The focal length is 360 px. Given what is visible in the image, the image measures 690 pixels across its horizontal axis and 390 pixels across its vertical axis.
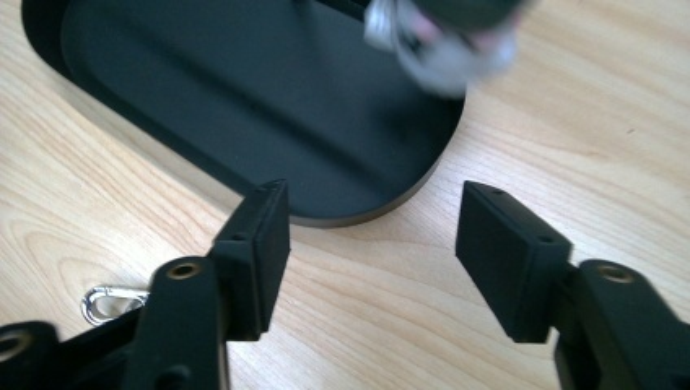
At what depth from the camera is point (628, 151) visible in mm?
205

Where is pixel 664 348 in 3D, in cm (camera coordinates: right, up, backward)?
(4.5, -2.2, -5.0)

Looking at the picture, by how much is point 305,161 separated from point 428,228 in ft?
0.270

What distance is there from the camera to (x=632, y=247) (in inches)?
7.48

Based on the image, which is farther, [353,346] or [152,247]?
[152,247]

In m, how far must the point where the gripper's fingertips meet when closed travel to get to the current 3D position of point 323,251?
0.093

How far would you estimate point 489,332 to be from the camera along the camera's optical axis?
183 mm

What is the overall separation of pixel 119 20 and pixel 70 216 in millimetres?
142

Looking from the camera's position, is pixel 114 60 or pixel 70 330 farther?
pixel 114 60

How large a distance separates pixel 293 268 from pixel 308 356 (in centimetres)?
4.7

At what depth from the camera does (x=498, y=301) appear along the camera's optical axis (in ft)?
0.272

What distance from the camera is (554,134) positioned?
0.210 meters

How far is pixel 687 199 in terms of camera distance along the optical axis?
0.195m

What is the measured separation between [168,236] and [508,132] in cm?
21.2

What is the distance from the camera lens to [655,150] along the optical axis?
0.669 ft

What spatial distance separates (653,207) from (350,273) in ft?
0.565

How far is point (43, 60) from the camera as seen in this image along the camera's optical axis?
0.747ft

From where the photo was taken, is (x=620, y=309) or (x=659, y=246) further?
(x=659, y=246)

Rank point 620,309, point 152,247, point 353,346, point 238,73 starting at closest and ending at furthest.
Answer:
point 620,309 → point 353,346 → point 152,247 → point 238,73

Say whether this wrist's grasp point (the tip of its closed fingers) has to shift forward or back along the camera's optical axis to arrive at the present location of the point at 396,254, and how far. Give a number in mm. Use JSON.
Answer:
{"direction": "forward", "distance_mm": 84}

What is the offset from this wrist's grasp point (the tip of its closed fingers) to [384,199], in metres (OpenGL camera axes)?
(0.014, 0.004, -0.092)

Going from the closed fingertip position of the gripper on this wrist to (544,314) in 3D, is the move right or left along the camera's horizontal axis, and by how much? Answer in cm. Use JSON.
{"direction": "right", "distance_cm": 3.4}

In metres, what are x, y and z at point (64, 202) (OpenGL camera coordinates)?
(-0.175, -0.005, -0.219)

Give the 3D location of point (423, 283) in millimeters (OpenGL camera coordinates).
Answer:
(43, -48, -192)

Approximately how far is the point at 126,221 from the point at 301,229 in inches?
4.24

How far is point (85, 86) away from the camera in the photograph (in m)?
0.236

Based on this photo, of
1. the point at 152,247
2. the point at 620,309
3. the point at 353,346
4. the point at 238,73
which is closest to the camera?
the point at 620,309
